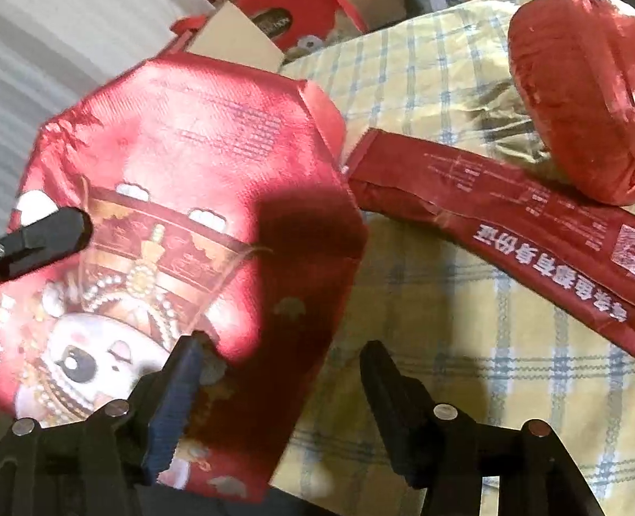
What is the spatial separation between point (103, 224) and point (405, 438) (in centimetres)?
12.7

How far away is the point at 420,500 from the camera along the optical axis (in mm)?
120

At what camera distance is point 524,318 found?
13.5 cm

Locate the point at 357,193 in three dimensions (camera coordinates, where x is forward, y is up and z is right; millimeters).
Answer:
(219, 42, 26)

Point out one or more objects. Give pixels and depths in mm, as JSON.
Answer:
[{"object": "checked tablecloth", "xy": [479, 374], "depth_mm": 136}, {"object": "long red packet", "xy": [534, 231], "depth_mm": 137}]

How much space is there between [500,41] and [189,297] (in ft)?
0.96

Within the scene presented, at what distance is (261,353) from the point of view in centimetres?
12.8

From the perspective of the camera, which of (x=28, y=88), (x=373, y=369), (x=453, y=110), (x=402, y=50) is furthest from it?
(x=28, y=88)

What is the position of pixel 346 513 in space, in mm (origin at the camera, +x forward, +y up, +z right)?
(134, -127, 18)

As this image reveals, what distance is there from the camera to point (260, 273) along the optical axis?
0.423ft

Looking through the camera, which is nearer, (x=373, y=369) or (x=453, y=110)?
(x=373, y=369)

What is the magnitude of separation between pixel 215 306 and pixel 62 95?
1.875 feet

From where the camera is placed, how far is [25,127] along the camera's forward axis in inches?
15.53

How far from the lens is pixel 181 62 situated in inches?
4.38

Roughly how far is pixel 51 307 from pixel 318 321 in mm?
114

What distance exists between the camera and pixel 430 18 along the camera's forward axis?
0.27 metres

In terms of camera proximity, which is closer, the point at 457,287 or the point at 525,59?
the point at 525,59

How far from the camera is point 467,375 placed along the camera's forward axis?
0.14 m
